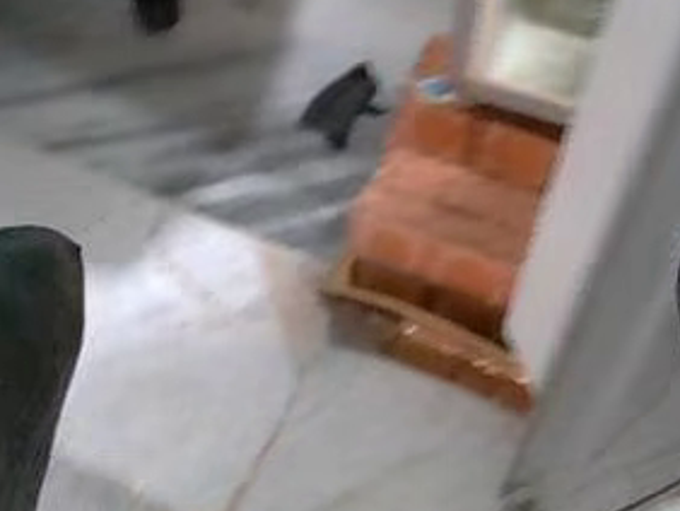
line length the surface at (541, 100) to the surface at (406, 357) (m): 0.26
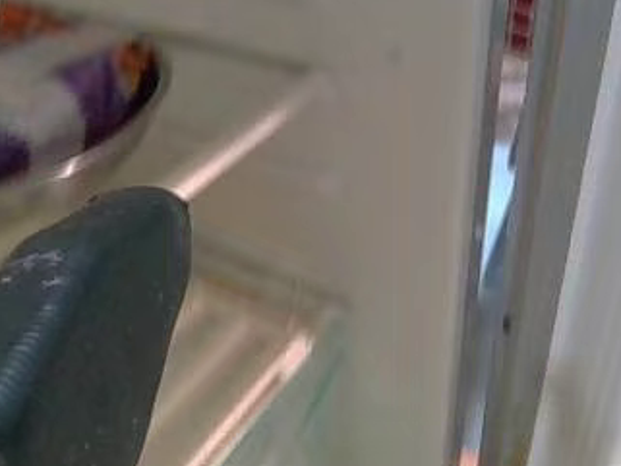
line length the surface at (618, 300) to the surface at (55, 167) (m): 0.26
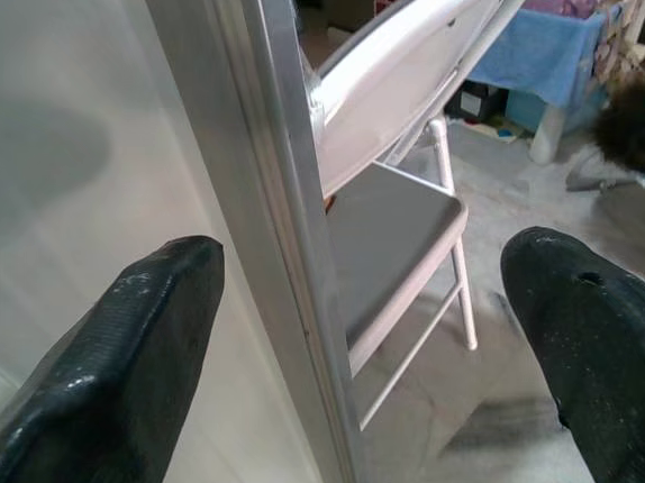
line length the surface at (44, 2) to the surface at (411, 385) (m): 0.88
